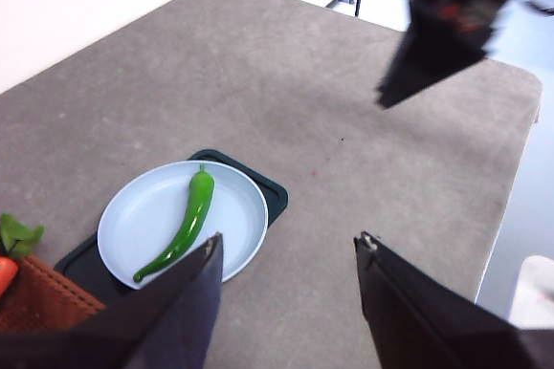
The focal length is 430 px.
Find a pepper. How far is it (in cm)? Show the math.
Pixel: (202, 183)
Edges: (155, 271), (212, 177)
Span in the image = √((212 − 155)² + (271 − 177)²) = 110 px
Real span ≈ 14.5 cm
Distance = focal length × real span ÷ span in the image = 430 × 14.5 ÷ 110 = 56.7 cm
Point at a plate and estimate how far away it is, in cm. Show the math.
Pixel: (143, 217)
Edges: (97, 229), (267, 216)
Span in the image = √((267 − 97)² + (229 − 216)²) = 170 px
Real span ≈ 20.5 cm
Distance = focal length × real span ÷ span in the image = 430 × 20.5 ÷ 170 = 51.9 cm
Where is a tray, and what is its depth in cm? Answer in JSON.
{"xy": [83, 265], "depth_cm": 50.9}
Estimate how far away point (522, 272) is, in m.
0.524
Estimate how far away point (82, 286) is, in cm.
49.2
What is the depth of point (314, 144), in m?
0.672
